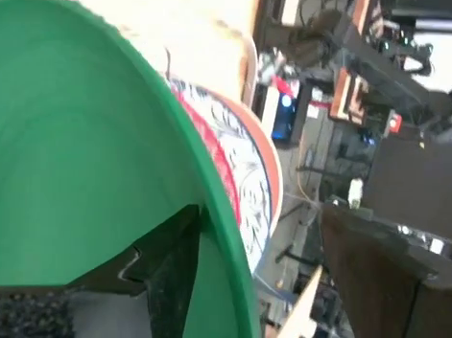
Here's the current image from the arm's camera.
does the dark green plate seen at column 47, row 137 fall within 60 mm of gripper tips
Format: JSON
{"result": false}
